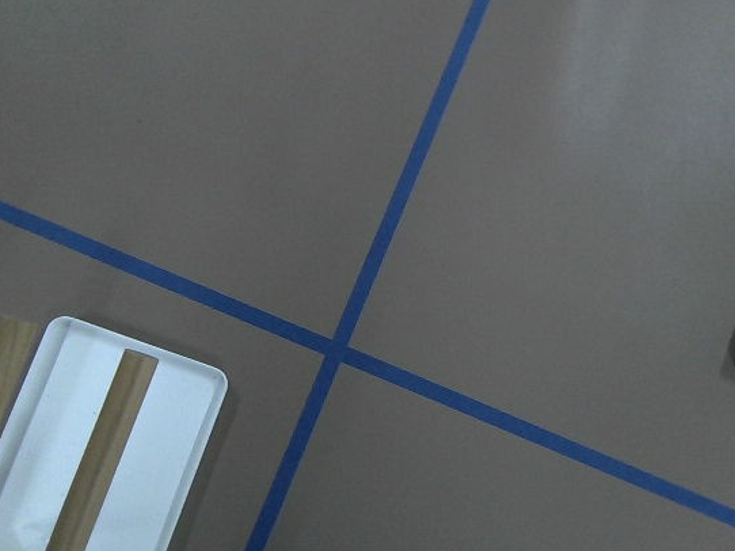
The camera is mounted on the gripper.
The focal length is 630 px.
So how far away from us is the point at x=643, y=288 in this picture? I need it in cm. Roughly is fine. 40 cm
If I'm looking through this camera, how far away is the point at x=265, y=494? I need it in cm. Roughly is fine. 36 cm
Give me the range from the camera to the point at x=209, y=251. I need it in cm. Roughly is fine. 38 cm
